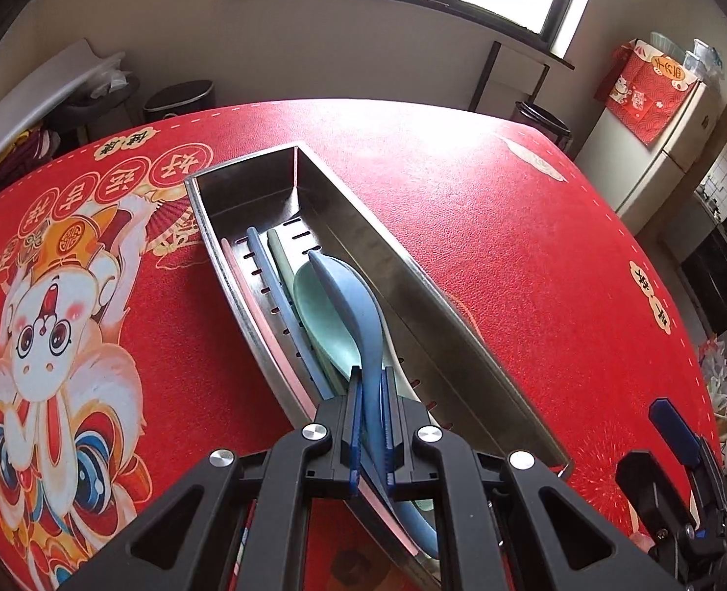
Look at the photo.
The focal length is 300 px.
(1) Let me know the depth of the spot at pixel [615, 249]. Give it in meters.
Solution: Approx. 0.294 m.
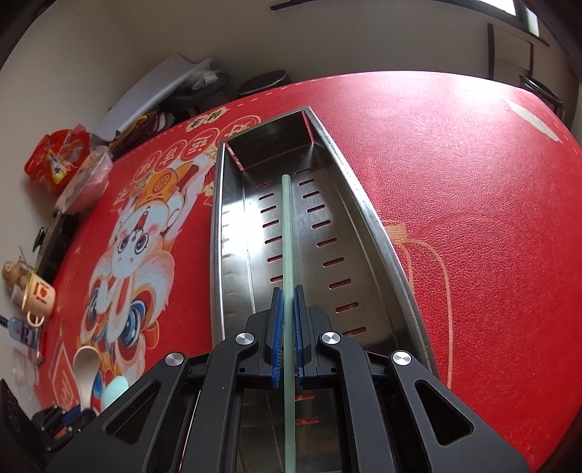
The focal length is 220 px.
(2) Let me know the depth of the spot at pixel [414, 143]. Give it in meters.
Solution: Approx. 0.176 m.
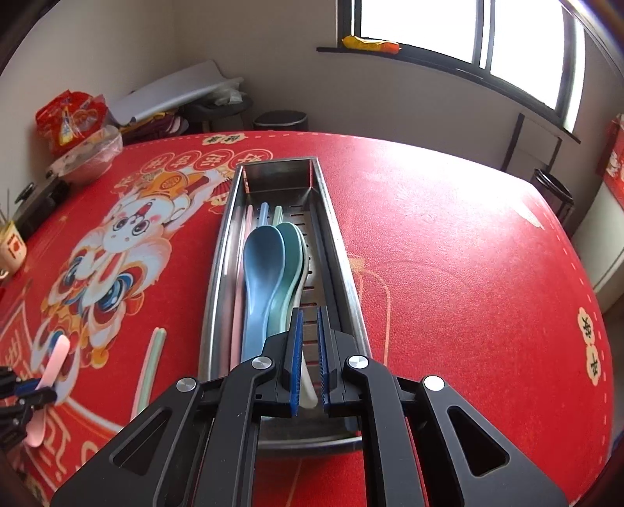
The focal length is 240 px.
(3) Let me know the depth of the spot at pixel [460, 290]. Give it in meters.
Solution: Approx. 0.193 m.
